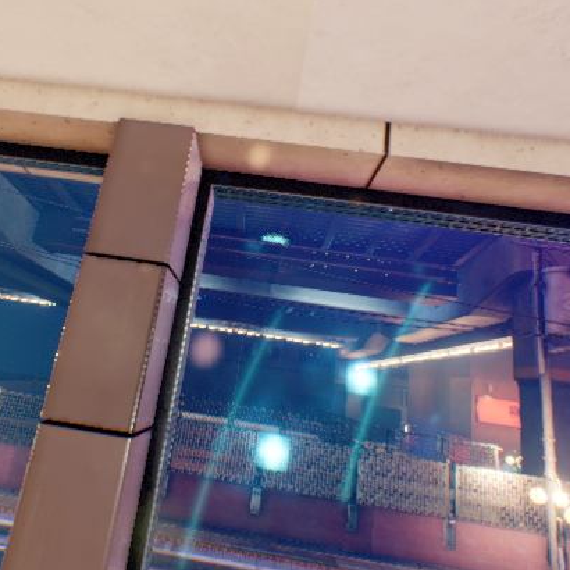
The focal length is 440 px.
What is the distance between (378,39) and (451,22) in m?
0.20

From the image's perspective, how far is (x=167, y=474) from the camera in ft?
36.8

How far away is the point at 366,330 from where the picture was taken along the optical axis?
3262cm

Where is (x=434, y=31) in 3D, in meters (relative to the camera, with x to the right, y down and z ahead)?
(0.44, -0.76, 1.31)

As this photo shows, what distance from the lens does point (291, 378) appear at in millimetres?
54748

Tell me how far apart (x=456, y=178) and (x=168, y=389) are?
4.76 feet

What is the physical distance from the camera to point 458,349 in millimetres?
22736

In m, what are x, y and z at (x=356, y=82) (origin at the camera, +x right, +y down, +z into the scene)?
(0.25, -0.73, 1.56)

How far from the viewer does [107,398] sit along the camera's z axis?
4.74 ft

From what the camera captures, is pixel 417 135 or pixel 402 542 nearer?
pixel 417 135

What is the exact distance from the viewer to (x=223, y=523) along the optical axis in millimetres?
11212

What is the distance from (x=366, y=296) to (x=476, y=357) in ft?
39.6

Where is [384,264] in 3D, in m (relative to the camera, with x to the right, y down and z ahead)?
(3.97, -0.95, 18.84)

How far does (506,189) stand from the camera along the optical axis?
1.94 metres

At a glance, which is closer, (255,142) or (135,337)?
(135,337)

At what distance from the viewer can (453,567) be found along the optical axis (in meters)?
11.4

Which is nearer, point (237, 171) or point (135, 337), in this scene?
point (135, 337)

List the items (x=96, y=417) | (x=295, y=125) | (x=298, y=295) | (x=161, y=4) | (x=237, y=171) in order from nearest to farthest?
(x=161, y=4) < (x=96, y=417) < (x=295, y=125) < (x=237, y=171) < (x=298, y=295)

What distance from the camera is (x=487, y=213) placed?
6.72ft

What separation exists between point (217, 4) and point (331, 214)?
15.3 m

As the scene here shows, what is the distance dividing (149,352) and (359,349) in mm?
34930

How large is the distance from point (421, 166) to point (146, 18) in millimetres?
1167

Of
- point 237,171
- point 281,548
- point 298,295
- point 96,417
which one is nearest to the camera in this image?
point 96,417
